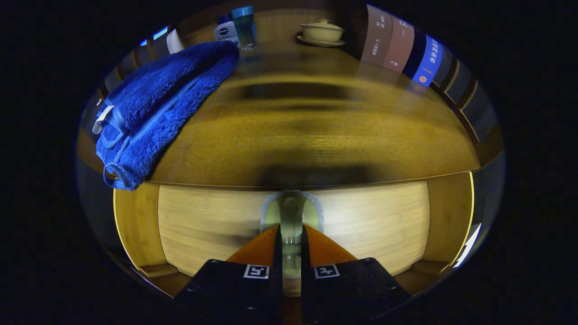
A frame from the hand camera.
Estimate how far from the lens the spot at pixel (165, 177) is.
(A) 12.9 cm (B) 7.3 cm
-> (B) 7.3 cm
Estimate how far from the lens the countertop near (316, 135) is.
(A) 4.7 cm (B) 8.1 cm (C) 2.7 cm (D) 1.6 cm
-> (B) 8.1 cm
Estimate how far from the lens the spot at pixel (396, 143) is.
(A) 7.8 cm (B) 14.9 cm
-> (A) 7.8 cm
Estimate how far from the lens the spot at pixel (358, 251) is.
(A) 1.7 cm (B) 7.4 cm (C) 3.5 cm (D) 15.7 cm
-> (D) 15.7 cm
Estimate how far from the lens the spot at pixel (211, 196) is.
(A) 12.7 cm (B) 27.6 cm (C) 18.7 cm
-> (C) 18.7 cm
